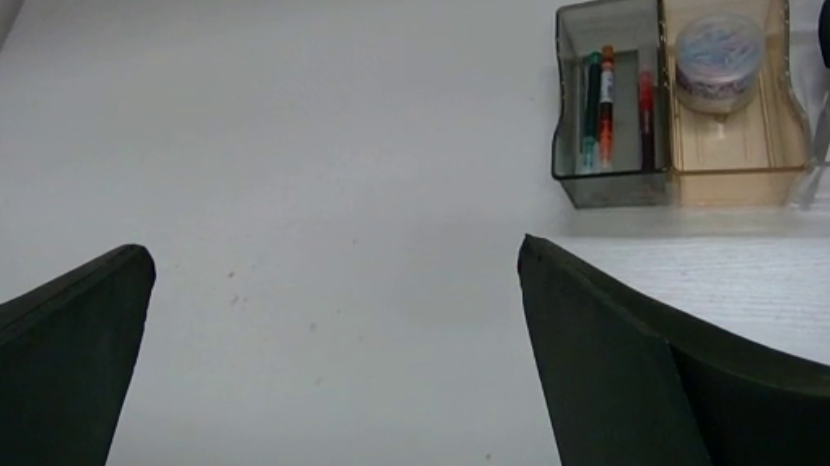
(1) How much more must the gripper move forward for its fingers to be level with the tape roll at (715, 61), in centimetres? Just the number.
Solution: 28.0
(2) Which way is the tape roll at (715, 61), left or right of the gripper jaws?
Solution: right
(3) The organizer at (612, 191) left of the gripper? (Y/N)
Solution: N
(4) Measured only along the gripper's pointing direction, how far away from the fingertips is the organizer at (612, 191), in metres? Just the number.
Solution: 0.216
